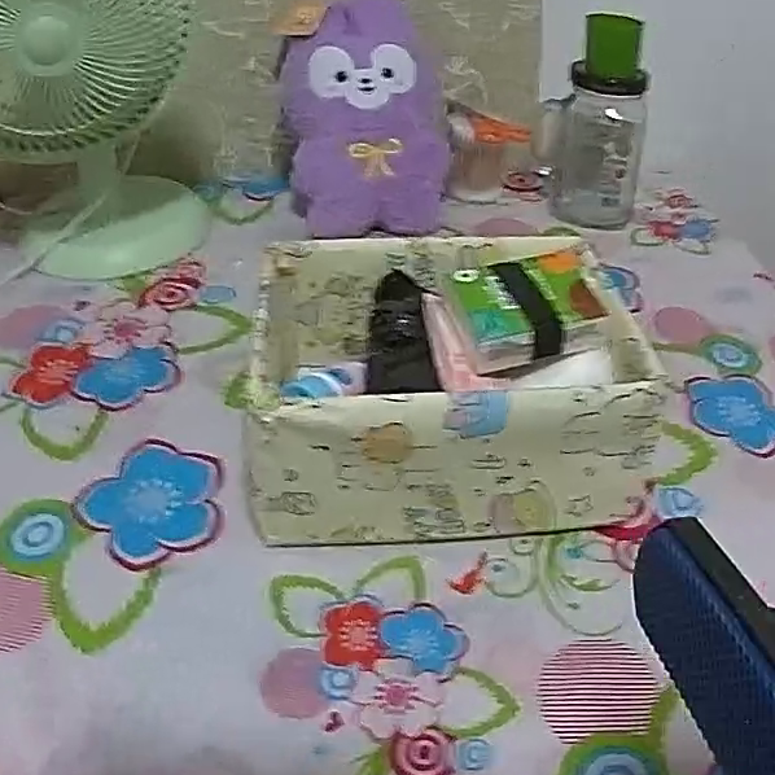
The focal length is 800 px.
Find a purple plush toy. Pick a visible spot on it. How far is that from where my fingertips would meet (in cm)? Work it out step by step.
Where the fingertips would meet: at (296, 492), depth: about 13.1 cm
Purple plush toy: at (358, 87), depth: about 66.1 cm
Forward = object depth - fingertip depth = 66.1 - 13.1 = 53.0 cm
Right of the fingertips: about 5.1 cm
Down from the fingertips: about -20.2 cm
Distance = sqrt(forward^2 + right^2 + down^2) = sqrt(53.0^2 + 5.1^2 + (-20.2)^2) = 56.9 cm
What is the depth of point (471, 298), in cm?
39.2
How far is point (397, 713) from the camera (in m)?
0.31
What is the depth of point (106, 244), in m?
0.66
